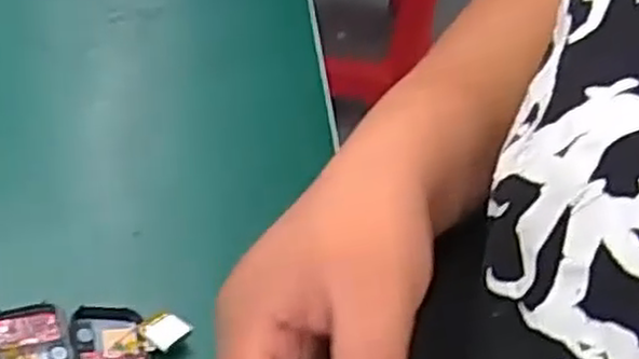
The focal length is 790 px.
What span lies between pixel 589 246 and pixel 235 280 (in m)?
0.124

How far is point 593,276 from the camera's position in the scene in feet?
0.899

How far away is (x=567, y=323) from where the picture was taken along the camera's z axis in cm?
28.5

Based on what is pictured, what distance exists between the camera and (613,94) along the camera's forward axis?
276 mm

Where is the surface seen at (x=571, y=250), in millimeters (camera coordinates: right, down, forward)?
(83, 25, 283)

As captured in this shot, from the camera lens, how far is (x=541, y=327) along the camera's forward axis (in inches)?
11.69

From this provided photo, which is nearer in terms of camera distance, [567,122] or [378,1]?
[567,122]

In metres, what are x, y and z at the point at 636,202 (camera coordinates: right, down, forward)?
(0.094, 0.008, 0.259)

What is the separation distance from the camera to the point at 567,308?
284mm

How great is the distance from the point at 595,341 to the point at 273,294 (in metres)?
0.109

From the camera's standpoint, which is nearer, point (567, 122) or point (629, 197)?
point (629, 197)

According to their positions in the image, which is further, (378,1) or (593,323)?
(378,1)

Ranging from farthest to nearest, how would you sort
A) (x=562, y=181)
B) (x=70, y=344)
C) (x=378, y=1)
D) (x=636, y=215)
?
(x=378, y=1)
(x=70, y=344)
(x=562, y=181)
(x=636, y=215)

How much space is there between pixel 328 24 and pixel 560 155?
1371mm

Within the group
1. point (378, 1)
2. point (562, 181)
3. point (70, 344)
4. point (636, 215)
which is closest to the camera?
point (636, 215)

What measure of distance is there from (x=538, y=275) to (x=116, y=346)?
19.4 cm

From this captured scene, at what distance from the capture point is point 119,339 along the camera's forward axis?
1.219ft

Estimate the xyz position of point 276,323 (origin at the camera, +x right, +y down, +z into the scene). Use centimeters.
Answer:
(-1.6, 5.3, 28.9)

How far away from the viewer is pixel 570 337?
283 millimetres

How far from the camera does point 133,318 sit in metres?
0.377

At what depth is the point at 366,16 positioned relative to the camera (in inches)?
65.70

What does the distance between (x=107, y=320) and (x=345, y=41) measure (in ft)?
4.448

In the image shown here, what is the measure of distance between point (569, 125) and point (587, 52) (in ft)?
0.088
